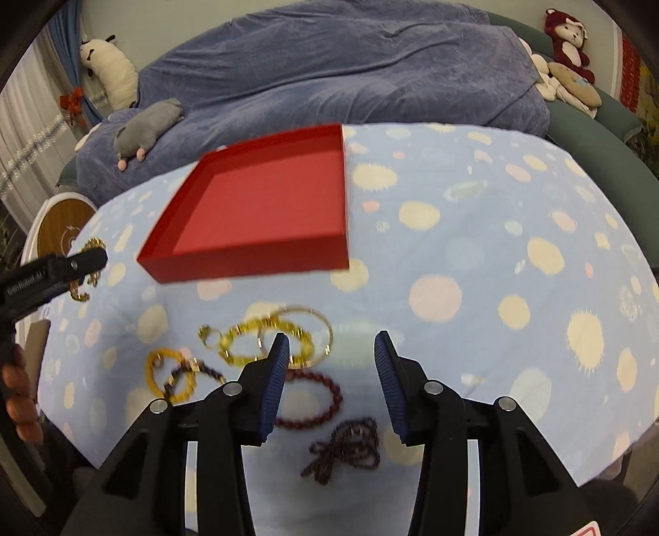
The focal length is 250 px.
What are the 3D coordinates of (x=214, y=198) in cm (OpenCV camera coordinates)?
(-18.0, -12.2, 35.4)

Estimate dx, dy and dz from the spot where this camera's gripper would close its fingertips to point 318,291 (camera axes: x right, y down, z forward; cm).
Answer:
(-1.3, -2.4, 10.1)

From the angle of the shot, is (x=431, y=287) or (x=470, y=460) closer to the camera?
(x=470, y=460)

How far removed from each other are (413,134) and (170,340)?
47.5 cm

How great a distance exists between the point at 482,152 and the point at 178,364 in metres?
0.509

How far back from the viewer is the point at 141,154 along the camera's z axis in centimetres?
78.1

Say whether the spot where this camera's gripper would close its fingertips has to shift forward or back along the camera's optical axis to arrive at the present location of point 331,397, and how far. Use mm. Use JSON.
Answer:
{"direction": "forward", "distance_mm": 45}

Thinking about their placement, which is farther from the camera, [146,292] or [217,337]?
[146,292]

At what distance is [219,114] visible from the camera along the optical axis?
2.849 feet

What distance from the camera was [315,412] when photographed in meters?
0.169

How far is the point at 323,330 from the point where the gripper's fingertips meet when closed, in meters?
0.078

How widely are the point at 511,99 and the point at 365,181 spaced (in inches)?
37.19

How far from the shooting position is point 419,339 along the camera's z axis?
189 mm

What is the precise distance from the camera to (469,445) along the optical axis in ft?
0.434

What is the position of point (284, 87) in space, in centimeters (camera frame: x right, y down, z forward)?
(-20.3, -82.9, 87.7)

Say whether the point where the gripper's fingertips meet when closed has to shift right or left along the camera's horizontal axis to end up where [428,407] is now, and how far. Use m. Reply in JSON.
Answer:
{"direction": "right", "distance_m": 0.030}

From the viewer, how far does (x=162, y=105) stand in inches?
33.77

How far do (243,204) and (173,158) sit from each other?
31.26 inches

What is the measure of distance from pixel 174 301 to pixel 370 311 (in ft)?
0.709

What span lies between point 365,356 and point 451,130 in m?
0.436

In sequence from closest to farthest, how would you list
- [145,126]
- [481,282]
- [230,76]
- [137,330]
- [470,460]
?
1. [470,460]
2. [481,282]
3. [137,330]
4. [145,126]
5. [230,76]

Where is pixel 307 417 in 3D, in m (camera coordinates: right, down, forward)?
(-0.018, 0.103, 0.168)

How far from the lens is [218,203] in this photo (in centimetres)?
34.3

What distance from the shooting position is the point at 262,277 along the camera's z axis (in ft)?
0.816

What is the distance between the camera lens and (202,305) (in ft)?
0.792

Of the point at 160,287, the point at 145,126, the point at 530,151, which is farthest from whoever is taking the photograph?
the point at 145,126

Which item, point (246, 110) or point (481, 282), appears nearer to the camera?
point (481, 282)
